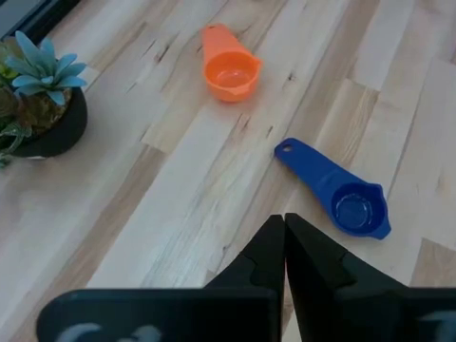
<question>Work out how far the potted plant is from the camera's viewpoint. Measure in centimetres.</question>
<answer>Along the camera's viewing axis, the potted plant is 23.3 cm out.</answer>
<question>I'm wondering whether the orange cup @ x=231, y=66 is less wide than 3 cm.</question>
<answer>No</answer>
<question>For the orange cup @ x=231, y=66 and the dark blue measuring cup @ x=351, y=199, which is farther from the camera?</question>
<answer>In this photo, of the orange cup @ x=231, y=66 and the dark blue measuring cup @ x=351, y=199, the more distant one is the orange cup.</answer>
